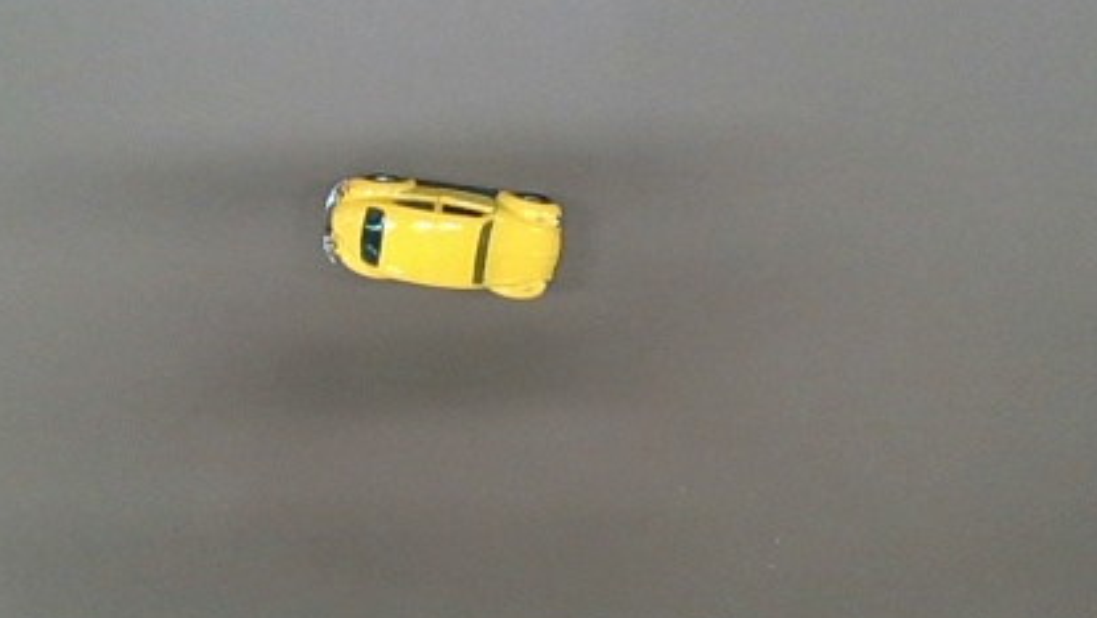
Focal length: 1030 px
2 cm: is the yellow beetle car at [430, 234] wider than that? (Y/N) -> Y.
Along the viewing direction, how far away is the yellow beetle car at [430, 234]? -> Around 0.453 m.
